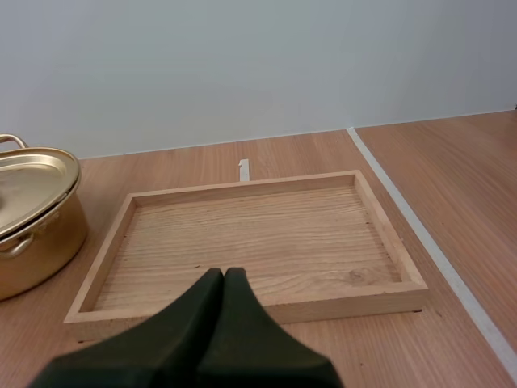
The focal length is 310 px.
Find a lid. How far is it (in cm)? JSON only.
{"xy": [38, 177], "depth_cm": 30.5}
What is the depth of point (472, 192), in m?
0.332
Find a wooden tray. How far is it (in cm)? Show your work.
Location: (318, 246)
Endpoints: (89, 270), (399, 239)
Apparent span = √((399 - 89)² + (270 - 239)²) = 312 px
Actual span ≈ 26.0 cm
Depth = focal length · actual span / apparent span = 310 · 26.0 / 312 = 25.8 cm
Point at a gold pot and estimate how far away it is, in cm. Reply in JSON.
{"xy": [44, 226], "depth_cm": 25.8}
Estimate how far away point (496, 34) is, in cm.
41.2
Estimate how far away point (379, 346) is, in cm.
21.2
